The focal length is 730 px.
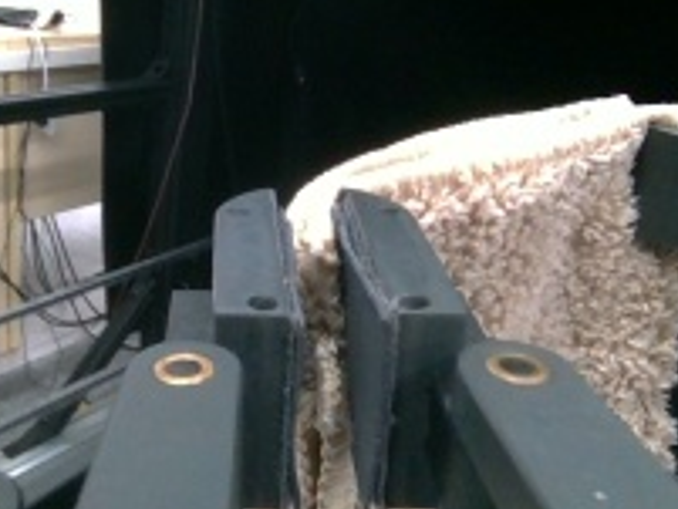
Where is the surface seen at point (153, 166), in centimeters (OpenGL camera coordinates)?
(-35.6, 16.8, -136.3)

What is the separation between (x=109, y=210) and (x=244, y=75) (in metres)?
0.372

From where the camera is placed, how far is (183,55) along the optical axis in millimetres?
1261

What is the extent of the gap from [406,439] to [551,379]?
1.7 cm

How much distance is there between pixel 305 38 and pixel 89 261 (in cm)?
87.2

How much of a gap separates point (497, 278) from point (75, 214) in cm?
174.7

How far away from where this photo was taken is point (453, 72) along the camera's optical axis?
1.199 meters

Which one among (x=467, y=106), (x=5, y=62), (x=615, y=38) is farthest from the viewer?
(x=5, y=62)

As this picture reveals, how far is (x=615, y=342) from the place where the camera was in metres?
0.174

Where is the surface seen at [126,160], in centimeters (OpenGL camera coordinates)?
(-40.6, 18.0, -135.0)

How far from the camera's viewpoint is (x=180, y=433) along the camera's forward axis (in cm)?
6.3

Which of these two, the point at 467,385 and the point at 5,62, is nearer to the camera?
the point at 467,385

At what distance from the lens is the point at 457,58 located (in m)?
1.186

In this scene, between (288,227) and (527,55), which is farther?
(527,55)

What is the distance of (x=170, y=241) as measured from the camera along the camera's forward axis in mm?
1389

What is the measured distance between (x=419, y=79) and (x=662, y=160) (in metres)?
1.120

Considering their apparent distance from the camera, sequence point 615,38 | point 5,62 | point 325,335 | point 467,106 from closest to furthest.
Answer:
point 325,335 → point 615,38 → point 467,106 → point 5,62

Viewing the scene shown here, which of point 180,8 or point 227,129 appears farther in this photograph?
point 227,129

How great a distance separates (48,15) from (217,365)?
171.9cm

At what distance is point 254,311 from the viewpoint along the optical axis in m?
0.080

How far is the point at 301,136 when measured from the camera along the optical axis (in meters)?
1.412

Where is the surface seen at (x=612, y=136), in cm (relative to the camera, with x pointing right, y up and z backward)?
(5.3, 2.3, -15.1)

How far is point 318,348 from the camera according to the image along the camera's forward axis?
0.314 ft
